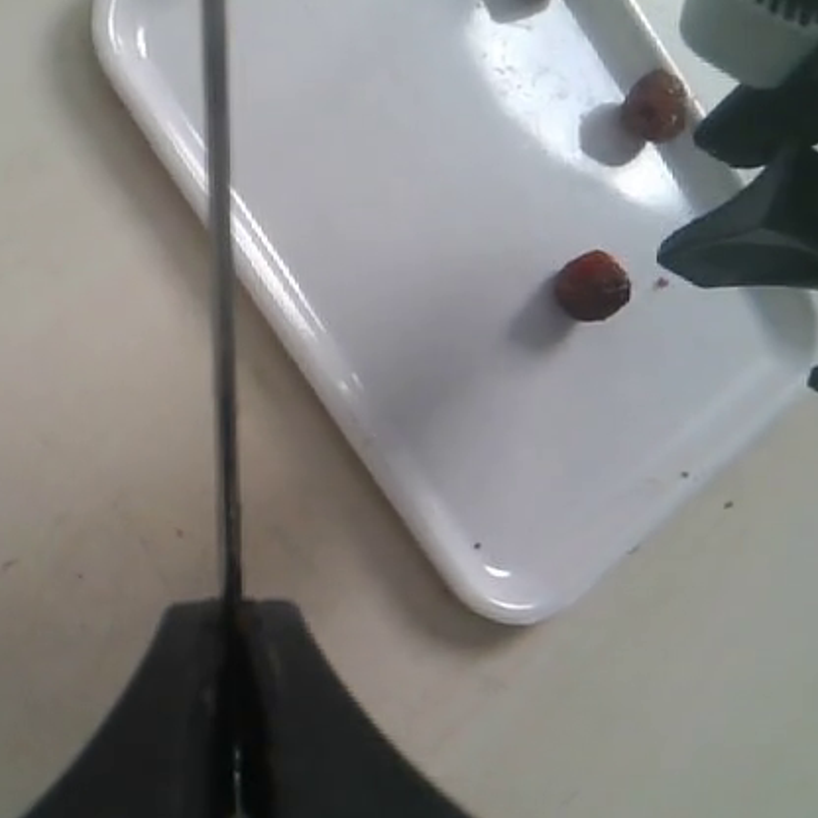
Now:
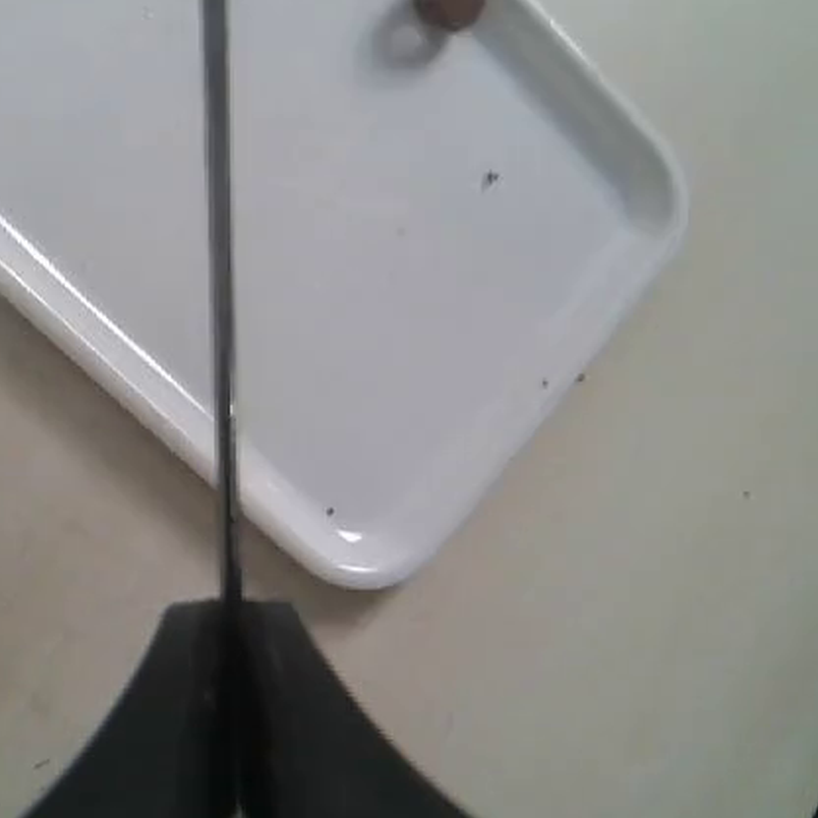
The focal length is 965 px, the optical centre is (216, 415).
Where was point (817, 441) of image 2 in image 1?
out of view
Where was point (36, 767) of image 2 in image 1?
hidden
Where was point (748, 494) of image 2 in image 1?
out of view
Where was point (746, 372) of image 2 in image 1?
out of view
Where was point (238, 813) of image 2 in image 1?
on the gripper
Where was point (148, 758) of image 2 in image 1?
on the gripper
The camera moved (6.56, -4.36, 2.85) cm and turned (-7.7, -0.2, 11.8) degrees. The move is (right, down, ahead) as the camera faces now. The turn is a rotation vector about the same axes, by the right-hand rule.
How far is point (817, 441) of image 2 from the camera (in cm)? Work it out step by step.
Match in image 1: out of view, so can't triangulate
Depth ~ 35.6 cm
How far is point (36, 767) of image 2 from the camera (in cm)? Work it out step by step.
Match in image 1: hidden, so can't triangulate
Depth ~ 28.1 cm
